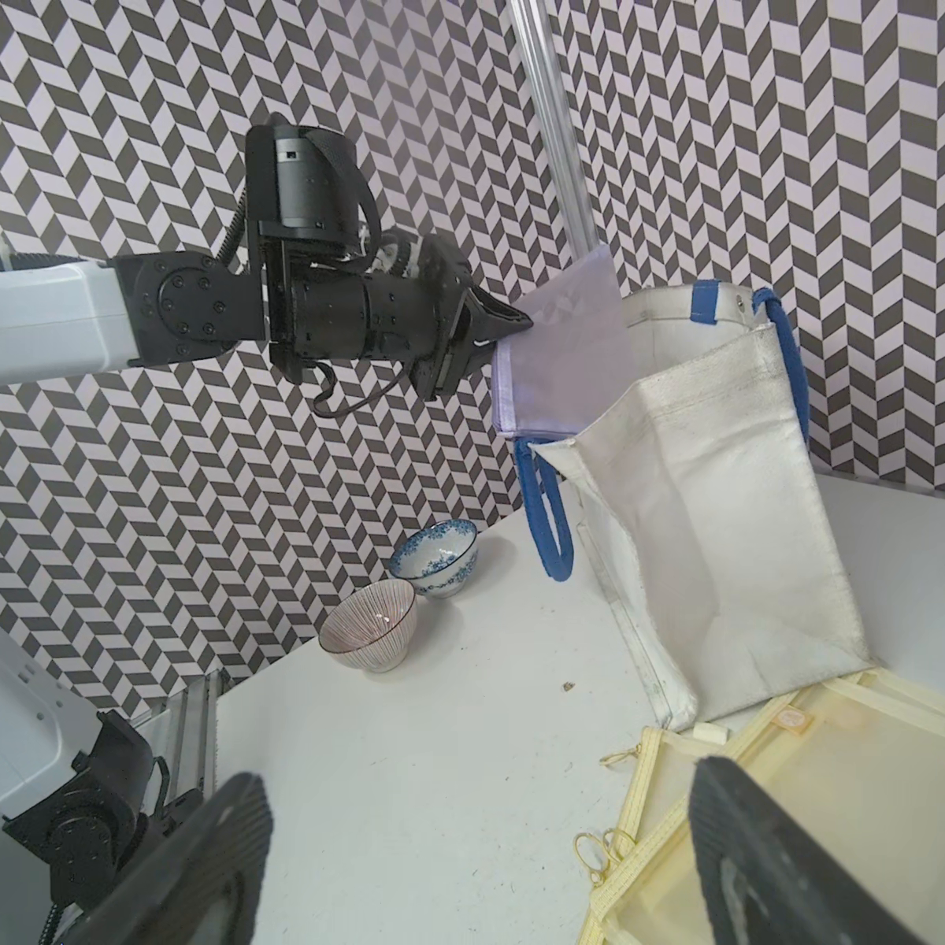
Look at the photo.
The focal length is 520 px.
<question>do i go right to grab the canvas bag seen at (704, 533)? (yes/no)</question>
<answer>Yes.</answer>
<question>Relative to my fingertips, how far to the side is the blue handle seen at (536, 497)? (in cm) A rough figure will do. Use signs: + is right.</question>
<answer>+6</answer>
<question>Estimate the distance from the camera to the blue handle seen at (536, 497). (in cm) A rough figure will do.</question>
<answer>37</answer>
<question>How far in front of the tool tip does the canvas bag seen at (704, 533) sit along the gripper's pointing direction, ignoring sideways offset? (in cm) A rough figure will do.</question>
<answer>23</answer>
